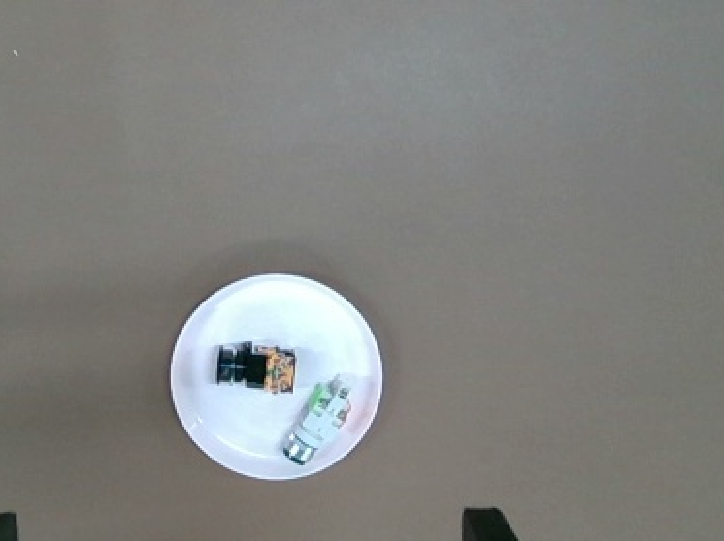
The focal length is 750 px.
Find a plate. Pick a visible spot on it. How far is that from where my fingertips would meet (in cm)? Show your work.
Where the fingertips would meet: at (239, 524), depth ≈ 16.4 cm
Plate: at (239, 423), depth ≈ 67.3 cm
Forward = object depth − fingertip depth = 67.3 − 16.4 = 50.9 cm
Right of the fingertips ≈ -3.4 cm
Down from the fingertips ≈ 9.5 cm
Total distance = √(forward² + right² + down²) = √(50.9² + (-3.4)² + 9.5²) = 51.9 cm
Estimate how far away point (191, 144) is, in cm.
64.6
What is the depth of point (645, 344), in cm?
67.1
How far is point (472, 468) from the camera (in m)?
0.68
